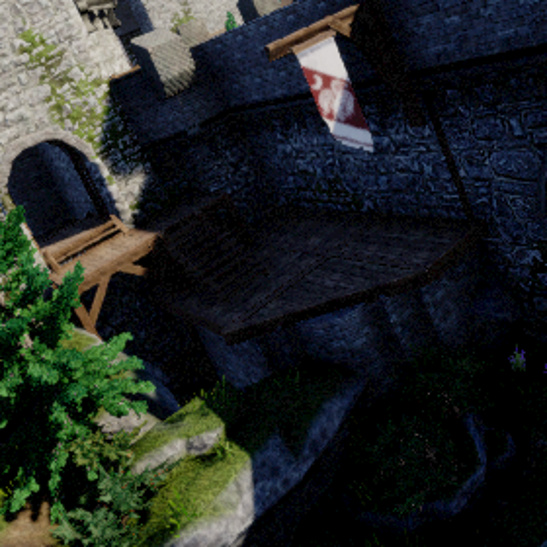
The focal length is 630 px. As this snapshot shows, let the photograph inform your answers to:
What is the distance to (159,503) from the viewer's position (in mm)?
13065

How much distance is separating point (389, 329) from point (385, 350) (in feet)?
1.96

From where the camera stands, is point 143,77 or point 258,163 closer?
point 143,77

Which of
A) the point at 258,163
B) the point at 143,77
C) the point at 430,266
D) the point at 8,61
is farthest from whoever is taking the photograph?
the point at 258,163

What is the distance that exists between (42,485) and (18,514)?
1033mm

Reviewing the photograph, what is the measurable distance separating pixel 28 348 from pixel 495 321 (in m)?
11.4

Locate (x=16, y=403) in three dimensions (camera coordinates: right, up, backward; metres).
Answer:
(-5.18, -2.45, -13.41)

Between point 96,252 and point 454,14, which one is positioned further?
point 96,252

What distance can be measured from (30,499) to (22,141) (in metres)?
11.2

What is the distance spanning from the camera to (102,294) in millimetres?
19497

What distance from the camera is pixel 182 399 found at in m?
21.4

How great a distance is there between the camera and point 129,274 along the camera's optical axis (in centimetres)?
2204

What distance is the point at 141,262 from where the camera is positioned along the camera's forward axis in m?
21.8

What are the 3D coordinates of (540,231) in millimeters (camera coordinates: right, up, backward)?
(6402, 1117, -15002)

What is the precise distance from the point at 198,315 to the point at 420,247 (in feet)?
21.6

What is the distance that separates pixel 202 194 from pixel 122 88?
469 centimetres

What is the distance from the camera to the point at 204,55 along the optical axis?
21623 millimetres

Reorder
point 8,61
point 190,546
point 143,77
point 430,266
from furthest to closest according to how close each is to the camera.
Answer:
1. point 143,77
2. point 8,61
3. point 430,266
4. point 190,546

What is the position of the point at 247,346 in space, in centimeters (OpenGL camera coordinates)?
(-73, -184, -1808)

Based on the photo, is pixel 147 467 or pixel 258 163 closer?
pixel 147 467

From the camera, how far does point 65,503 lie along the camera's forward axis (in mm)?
13745

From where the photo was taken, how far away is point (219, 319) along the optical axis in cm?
1759

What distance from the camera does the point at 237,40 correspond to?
19.4 metres
